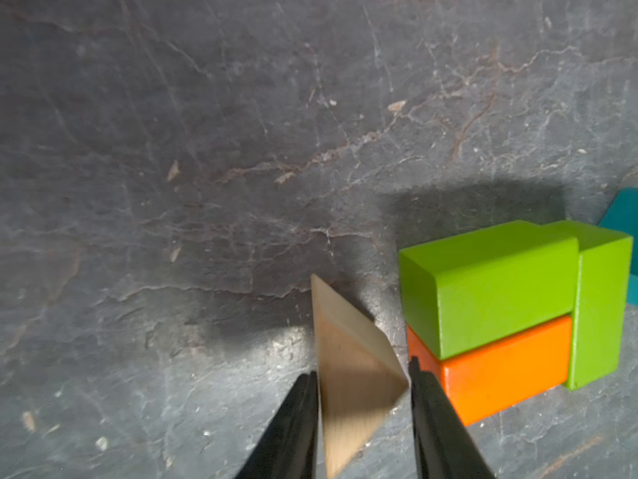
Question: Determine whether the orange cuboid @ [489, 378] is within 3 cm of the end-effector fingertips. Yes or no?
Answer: no

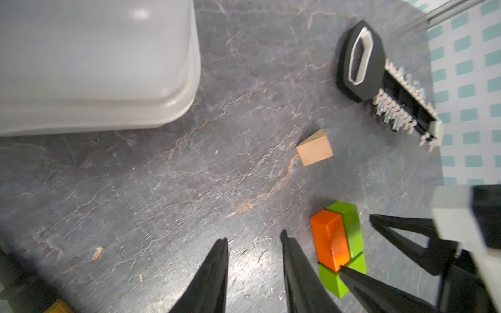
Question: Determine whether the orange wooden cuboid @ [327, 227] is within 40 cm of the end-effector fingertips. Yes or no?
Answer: yes

